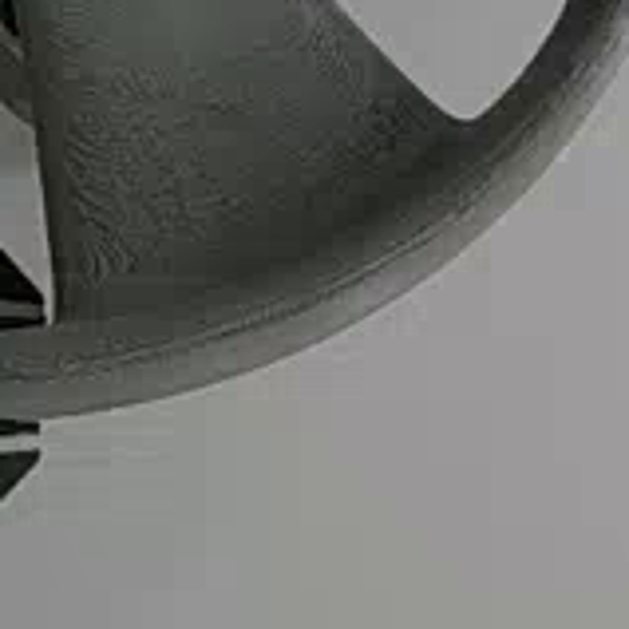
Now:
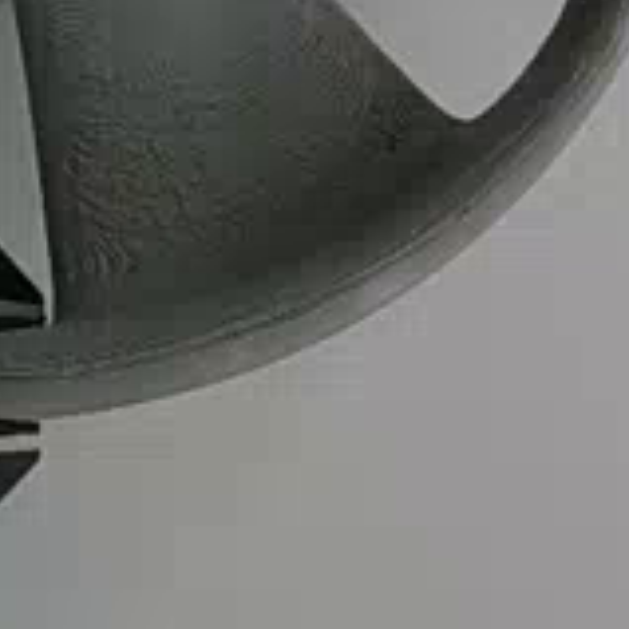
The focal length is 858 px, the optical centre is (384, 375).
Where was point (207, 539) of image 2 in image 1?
[209, 547]
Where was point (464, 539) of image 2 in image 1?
[399, 556]
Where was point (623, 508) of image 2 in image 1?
[524, 538]
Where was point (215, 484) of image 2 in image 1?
[216, 508]
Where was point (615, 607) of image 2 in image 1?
[515, 613]
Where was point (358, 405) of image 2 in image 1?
[321, 454]
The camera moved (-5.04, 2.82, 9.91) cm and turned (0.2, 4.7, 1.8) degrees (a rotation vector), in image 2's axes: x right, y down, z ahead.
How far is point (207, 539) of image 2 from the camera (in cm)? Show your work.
Match in image 1: (209, 547)
Lens distortion: small
Without the rotation = (209, 547) rotated by (-0.2, -4.7, -1.8) degrees = (140, 560)
Disparity in x = 140 - 207 = -67 px
Pixels from centre = 140 - 384 = -244 px
Depth = (focal length * move right - pixels from centre * move ahead) / disparity = (858 * (-5.04) - (-244) * 9.91) / (-67) = (-4324.32 - (-2418.04)) / (-67) = -1906.28 / (-67) = 28.5 cm
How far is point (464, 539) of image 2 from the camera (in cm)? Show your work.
Match in image 1: (399, 556)
Lens distortion: small
Without the rotation = (399, 556) rotated by (-0.2, -4.7, -1.8) degrees = (334, 560)
Disparity in x = 334 - 464 = -130 px
Pixels from centre = 334 - 384 = -50 px
Depth = (focal length * move right - pixels from centre * move ahead) / disparity = (858 * (-5.04) - (-50) * 9.91) / (-130) = (-4324.32 - (-495.5)) / (-130) = -3828.82 / (-130) = 29.5 cm
